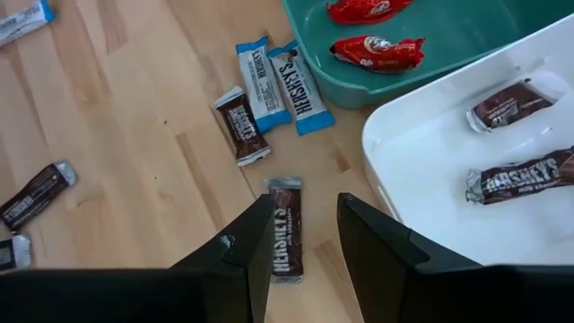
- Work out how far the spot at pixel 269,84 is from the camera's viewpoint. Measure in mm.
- 268 mm
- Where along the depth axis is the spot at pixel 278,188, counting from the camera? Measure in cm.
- 24.8 cm
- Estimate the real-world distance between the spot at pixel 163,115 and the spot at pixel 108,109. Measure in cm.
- 6.5 cm
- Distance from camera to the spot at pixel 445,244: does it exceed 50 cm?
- no
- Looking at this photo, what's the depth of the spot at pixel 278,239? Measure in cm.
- 23.7 cm
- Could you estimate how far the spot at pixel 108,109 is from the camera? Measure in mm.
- 306 mm
